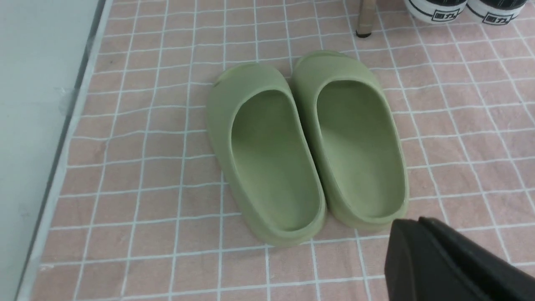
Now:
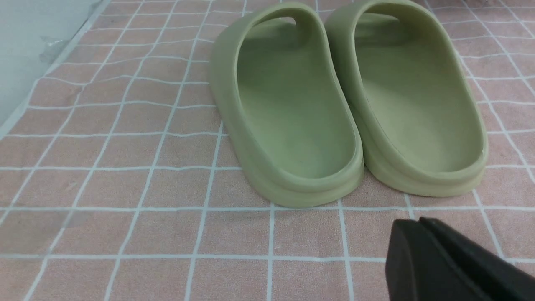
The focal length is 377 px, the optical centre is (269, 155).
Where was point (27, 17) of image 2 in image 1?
[30, 57]
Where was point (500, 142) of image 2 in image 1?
[423, 176]
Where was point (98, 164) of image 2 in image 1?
[137, 219]
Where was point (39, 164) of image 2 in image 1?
[93, 222]
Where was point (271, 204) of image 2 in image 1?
[265, 243]
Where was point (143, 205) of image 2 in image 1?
[177, 251]
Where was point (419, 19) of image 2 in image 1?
[364, 88]
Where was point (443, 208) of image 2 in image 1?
[378, 237]
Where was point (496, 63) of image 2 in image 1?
[430, 94]
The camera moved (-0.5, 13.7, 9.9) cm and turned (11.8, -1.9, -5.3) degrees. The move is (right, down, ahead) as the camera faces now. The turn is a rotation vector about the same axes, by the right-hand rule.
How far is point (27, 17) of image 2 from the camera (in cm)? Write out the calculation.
Match in image 1: (30, 57)
Lens distortion: small
With the camera's turn undone = (30, 57) rotated by (-11.8, 1.9, 5.3) degrees = (61, 118)
Parallax in y = 118 - 17 = 101 px
Pixels from centre = 118 - 155 = -37 px
Depth = (focal length · move down - pixels from centre · move ahead) / parallax = (377 · 13.7 - (-37) · 9.9) / 101 = (5164.9 - (-366.3)) / 101 = 5531.2 / 101 = 54.8 cm
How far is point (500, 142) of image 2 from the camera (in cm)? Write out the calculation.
Match in image 1: (423, 176)
Lens distortion: small
With the camera's turn undone = (423, 176) rotated by (-11.8, 1.9, 5.3) degrees = (438, 273)
Parallax in y = 273 - 142 = 131 px
Pixels from centre = 273 - 155 = 118 px
Depth = (focal length · move down - pixels from centre · move ahead) / parallax = (377 · 13.7 - 118 · 9.9) / 131 = (5164.9 - 1168.2) / 131 = 3996.7 / 131 = 30.5 cm
